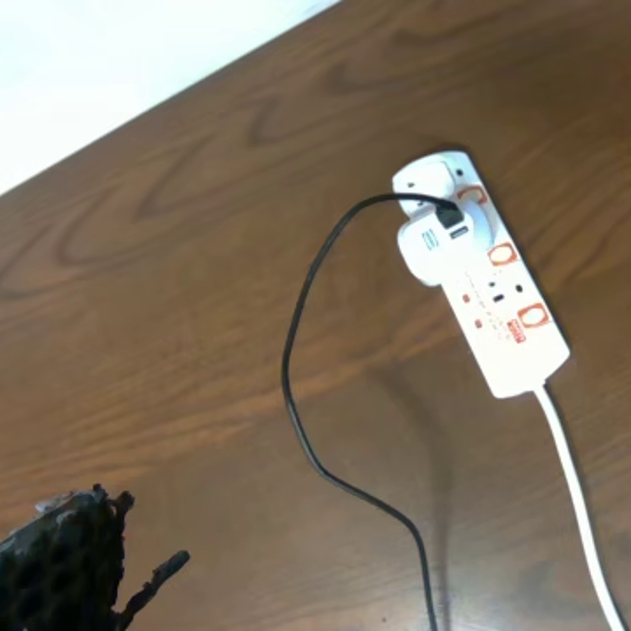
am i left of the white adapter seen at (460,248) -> yep
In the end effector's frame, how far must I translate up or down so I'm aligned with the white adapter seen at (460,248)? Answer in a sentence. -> The gripper should go 0.062 metres down.
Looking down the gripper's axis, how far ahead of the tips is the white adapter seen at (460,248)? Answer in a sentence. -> I'd say 0.336 metres.
